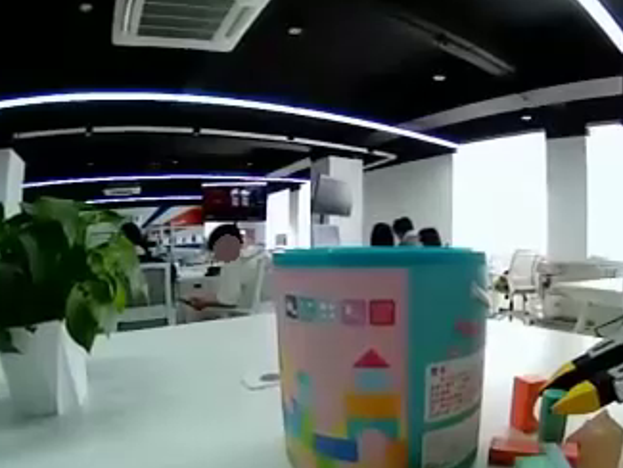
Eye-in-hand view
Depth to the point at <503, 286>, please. about 429 centimeters
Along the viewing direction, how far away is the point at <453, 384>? about 28 centimeters
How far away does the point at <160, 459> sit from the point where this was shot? about 35 centimeters
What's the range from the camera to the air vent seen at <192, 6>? about 222 centimeters
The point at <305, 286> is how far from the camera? about 31 centimeters
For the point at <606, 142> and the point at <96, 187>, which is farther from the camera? the point at <96, 187>
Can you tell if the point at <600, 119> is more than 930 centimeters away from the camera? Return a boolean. false
